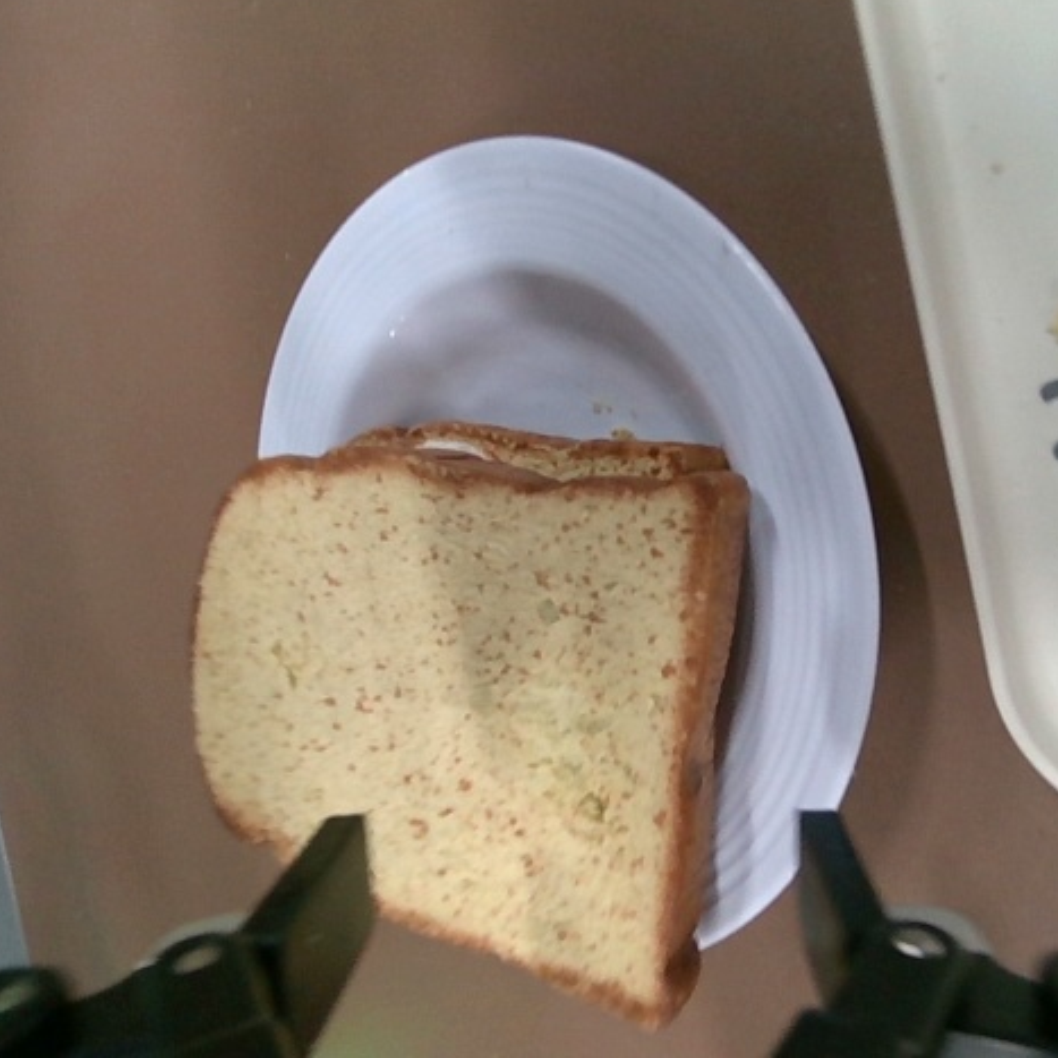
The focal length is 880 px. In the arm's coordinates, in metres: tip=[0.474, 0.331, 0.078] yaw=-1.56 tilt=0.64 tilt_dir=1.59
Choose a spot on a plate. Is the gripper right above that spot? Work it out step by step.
Plate: at (660, 331)
Where the gripper would land: (648, 797)
Error right in the image ≈ -0.018 m
Error up in the image ≈ 0.097 m
Image right, in the arm's axes = (cos(yaw), sin(yaw)) = (cos(-1.56), sin(-1.56)) = (0.011, -1.000)
Image up, in the arm's axes = (-sin(yaw), cos(yaw)) = (1.000, 0.011)
Move = error right × image right + error up × image up = -0.018 × (0.011, -1.000) + 0.097 × (1.000, 0.011) = (0.097, 0.019) m
Goal = tip + move = (0.474, 0.331) + (0.097, 0.019) = (0.571, 0.350) m
Length of the move = √(0.097² + 0.019²) = 0.099 m
Lined up (within 0.02 m)? 0.099 ≥ 0.02, so no
